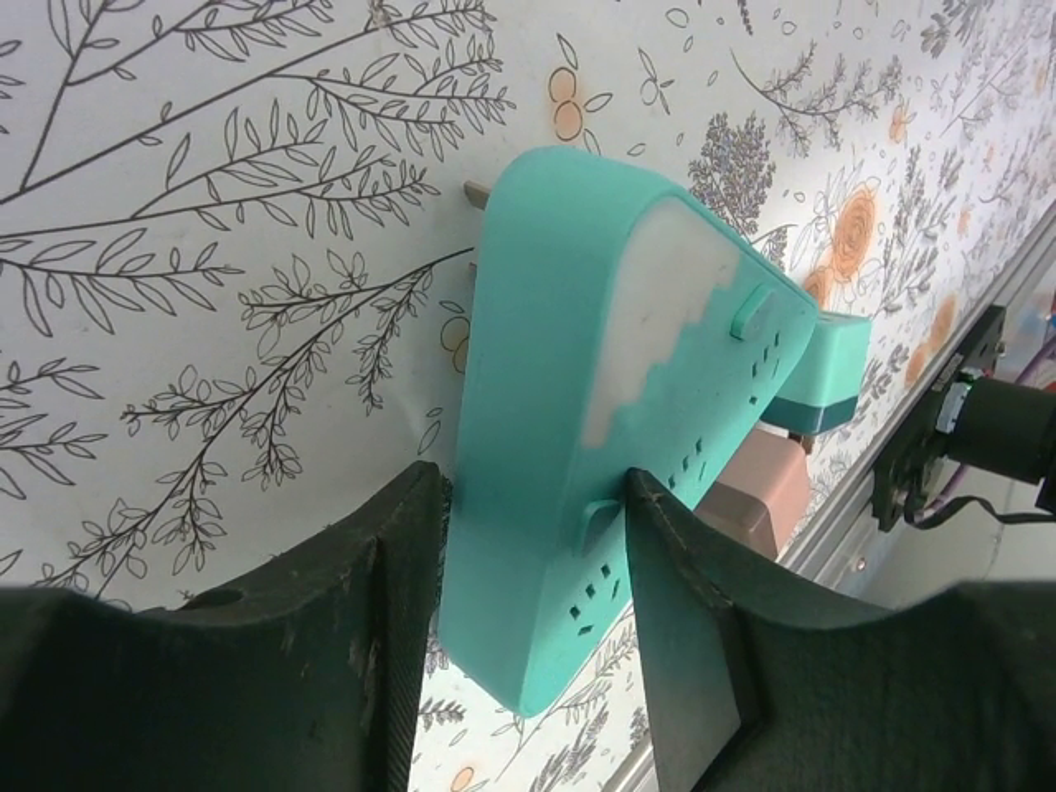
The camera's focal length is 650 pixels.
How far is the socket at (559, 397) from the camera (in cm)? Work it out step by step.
Real span ~ 8.8 cm
Opposite edges: (446, 554), (699, 203)
Apparent span = sqrt((699 - 446)**2 + (554 - 203)**2) = 433 px
Distance from the camera = focal length * real span / apparent span = 650 * 8.8 / 433 = 13.2 cm
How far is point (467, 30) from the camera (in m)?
0.13
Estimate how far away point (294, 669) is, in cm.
6.1
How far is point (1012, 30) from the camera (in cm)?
34.8
